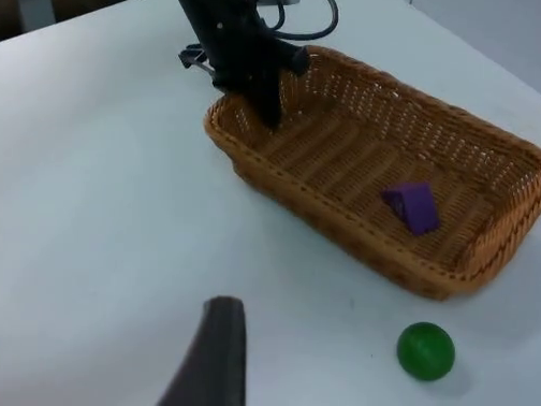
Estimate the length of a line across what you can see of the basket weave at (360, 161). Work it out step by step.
Physical size ≈ 30.2 cm
Endpoints: (228, 95), (521, 242)
Size in pixels = √((521 - 228)² + (242 - 95)²) = 328 px
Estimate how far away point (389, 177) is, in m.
0.677
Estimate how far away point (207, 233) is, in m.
0.637
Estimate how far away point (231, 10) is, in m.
0.604
